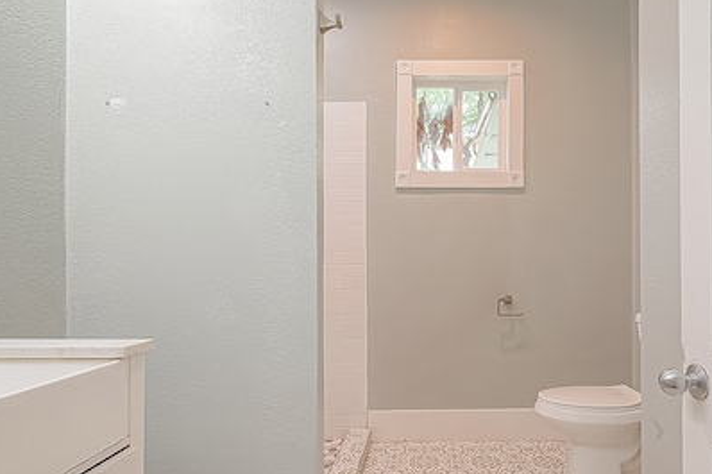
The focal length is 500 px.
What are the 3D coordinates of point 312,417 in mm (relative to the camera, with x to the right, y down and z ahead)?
(-117, 516, 1426)

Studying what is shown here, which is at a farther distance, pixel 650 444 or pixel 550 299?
pixel 550 299

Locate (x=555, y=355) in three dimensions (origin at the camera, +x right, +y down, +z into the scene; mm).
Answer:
(1168, 689, 2767)

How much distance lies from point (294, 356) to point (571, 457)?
1.37m

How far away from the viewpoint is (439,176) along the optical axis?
293cm

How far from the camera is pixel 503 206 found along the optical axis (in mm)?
2876

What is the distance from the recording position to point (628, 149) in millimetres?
2797

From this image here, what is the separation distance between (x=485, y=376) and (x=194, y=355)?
6.12 feet

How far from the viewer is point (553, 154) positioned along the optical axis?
9.37 ft

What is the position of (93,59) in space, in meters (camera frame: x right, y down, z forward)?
(-0.72, -0.49, 1.57)

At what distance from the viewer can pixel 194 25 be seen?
5.07ft

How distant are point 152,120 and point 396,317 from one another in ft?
5.88

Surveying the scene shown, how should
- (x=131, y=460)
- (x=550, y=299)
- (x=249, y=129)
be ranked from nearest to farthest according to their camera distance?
1. (x=131, y=460)
2. (x=249, y=129)
3. (x=550, y=299)

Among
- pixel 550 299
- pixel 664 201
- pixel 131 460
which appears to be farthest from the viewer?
pixel 550 299

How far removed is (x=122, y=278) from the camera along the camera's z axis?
1526 millimetres

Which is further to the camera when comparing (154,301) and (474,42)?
(474,42)

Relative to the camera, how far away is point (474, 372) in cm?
283

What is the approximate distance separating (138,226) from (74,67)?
0.48 meters

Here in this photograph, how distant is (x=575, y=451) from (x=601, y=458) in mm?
113

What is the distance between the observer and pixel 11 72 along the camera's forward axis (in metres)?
1.37

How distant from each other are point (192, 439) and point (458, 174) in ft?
6.65

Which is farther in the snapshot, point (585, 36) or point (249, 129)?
point (585, 36)

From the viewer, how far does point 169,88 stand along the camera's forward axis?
5.06 feet
